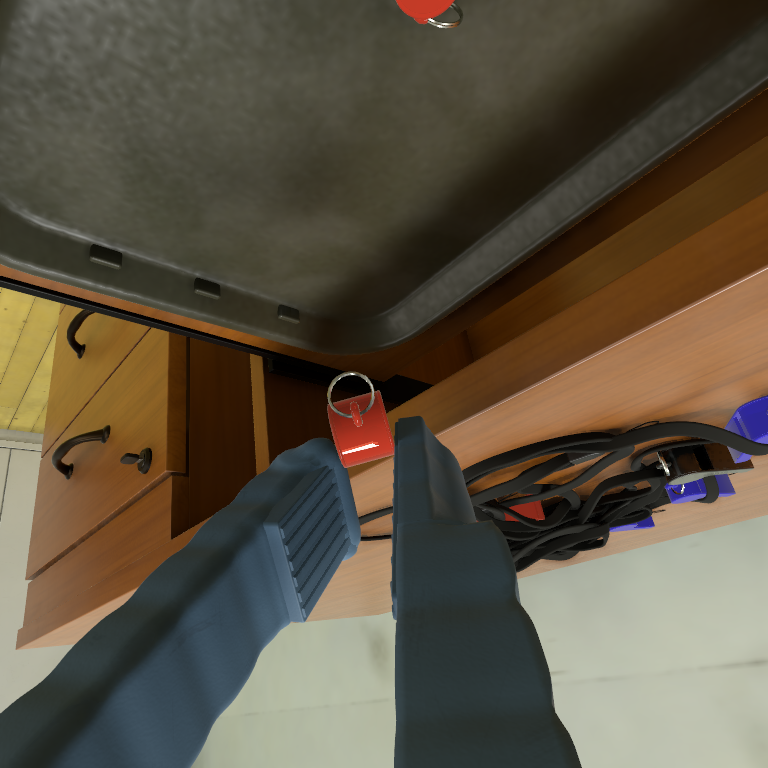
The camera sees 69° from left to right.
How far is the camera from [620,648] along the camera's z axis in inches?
31.33

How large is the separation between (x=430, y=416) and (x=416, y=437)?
67 millimetres

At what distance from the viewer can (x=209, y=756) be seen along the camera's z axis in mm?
1648

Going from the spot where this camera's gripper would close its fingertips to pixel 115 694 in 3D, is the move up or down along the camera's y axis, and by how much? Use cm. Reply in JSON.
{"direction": "down", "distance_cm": 2.5}

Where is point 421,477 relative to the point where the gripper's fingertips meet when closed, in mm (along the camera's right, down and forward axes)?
(4, -5, -50)

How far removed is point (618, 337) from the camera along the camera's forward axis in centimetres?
17.9

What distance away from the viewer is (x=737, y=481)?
1.363 feet

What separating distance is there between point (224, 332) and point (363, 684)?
108.8 cm

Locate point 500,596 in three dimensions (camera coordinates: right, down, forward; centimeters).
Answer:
(2.0, 3.6, 9.3)

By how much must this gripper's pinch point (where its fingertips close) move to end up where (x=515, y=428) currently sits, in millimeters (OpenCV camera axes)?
(50, -10, 43)

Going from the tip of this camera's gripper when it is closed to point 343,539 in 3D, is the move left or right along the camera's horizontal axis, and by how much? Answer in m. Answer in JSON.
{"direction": "left", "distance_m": 0.019}

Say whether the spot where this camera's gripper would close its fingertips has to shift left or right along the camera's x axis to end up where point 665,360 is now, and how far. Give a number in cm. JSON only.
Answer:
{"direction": "right", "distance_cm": 9.4}

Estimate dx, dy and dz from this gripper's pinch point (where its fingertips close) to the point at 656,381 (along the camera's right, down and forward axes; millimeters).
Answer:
(98, -30, 21)

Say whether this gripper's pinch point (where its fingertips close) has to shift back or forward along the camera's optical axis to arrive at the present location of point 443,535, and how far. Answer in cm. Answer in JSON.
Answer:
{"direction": "back", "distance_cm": 7.9}

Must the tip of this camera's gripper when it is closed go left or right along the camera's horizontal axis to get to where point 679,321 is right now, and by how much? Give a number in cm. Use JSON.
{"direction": "right", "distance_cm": 8.5}

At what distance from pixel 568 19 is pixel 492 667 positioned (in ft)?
0.708

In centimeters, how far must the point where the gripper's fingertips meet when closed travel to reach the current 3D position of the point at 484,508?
13.7

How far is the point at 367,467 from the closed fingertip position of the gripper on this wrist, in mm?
66

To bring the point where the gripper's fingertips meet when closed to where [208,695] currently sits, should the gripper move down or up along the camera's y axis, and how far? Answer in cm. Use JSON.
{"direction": "down", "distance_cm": 3.8}

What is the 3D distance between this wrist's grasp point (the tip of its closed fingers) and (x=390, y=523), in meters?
0.178
